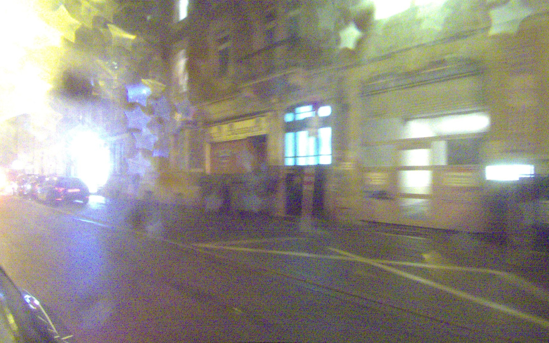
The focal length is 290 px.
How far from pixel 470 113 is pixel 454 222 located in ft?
7.84

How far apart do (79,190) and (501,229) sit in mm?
16984

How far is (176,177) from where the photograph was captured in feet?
45.8

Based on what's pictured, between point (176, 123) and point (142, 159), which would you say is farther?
point (142, 159)

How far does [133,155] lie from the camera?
56.8 ft

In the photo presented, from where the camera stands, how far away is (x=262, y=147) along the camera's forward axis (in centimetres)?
1103

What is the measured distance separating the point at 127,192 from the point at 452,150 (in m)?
16.8

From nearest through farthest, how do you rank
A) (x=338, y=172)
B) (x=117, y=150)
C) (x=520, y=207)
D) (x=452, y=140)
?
(x=520, y=207) < (x=452, y=140) < (x=338, y=172) < (x=117, y=150)

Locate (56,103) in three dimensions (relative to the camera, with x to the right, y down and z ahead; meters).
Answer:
(-22.90, -6.94, 30.51)

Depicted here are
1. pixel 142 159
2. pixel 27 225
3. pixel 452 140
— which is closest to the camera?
pixel 452 140

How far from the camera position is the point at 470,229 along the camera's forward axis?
6.29 metres

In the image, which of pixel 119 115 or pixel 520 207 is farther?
pixel 119 115

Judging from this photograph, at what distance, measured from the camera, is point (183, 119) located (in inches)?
537

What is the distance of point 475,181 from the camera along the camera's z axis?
6267 mm

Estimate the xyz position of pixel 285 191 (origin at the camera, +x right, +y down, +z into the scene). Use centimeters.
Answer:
(53, 69, 977)

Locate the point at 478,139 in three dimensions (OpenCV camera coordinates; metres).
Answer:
(4.56, -0.67, 6.25)

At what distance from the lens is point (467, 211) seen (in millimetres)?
6344

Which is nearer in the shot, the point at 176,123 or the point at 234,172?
the point at 234,172

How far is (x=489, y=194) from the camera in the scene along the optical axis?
608 centimetres

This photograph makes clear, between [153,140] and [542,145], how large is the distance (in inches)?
626

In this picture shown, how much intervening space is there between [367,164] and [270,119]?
3.70m

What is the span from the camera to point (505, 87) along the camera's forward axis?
19.0 feet

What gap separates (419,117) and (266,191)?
16.2 feet
